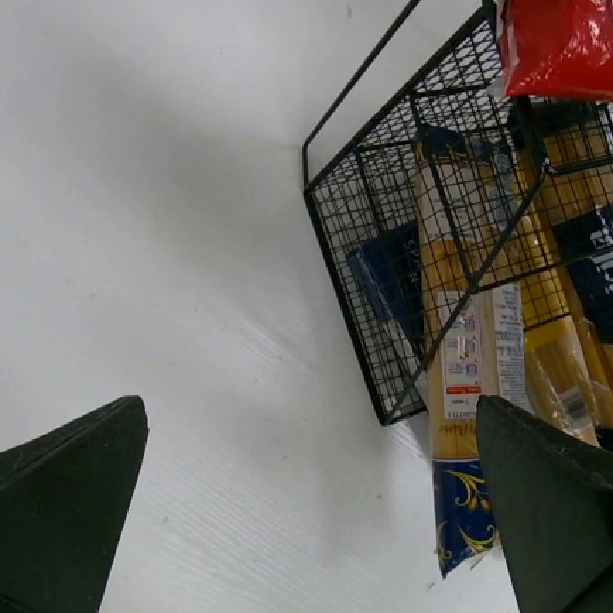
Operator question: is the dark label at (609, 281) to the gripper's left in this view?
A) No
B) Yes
A) No

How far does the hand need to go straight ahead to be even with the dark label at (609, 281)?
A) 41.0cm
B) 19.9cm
B) 19.9cm

